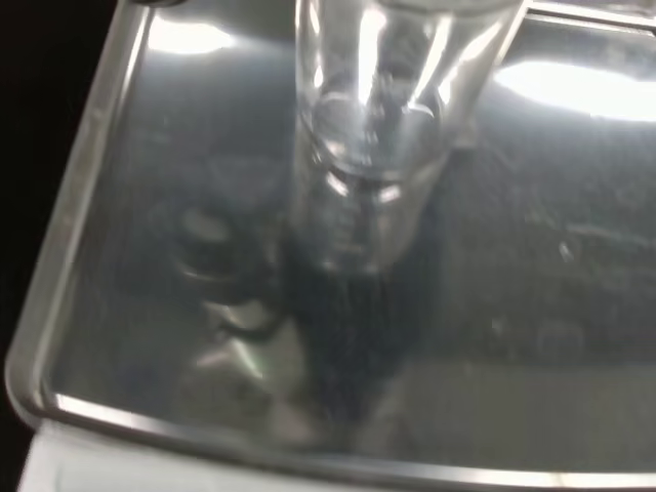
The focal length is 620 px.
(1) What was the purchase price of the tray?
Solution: The price of the tray cannot be determined from the photo.
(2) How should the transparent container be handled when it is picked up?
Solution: It should be gripped gently but securely around its sides, as it may be fragile.
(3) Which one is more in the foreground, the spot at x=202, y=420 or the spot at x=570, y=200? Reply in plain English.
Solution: I'd say the spot at x=202, y=420.
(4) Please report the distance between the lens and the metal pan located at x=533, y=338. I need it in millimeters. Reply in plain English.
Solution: Roughly 173 mm.
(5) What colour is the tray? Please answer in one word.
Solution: Silver
